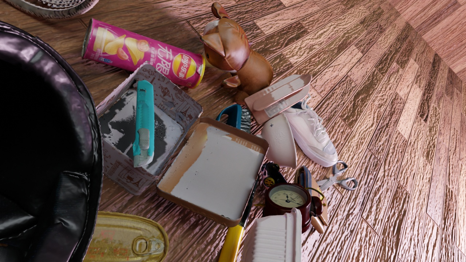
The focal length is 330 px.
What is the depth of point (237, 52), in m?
0.637
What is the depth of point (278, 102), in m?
0.668
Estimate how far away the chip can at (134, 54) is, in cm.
61.4
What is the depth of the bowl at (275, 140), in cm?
67.9
